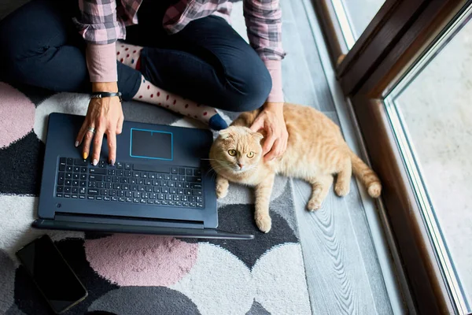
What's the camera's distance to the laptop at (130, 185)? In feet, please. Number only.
4.4
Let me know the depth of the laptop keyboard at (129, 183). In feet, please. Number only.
4.4
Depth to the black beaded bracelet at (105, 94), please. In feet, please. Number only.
4.3
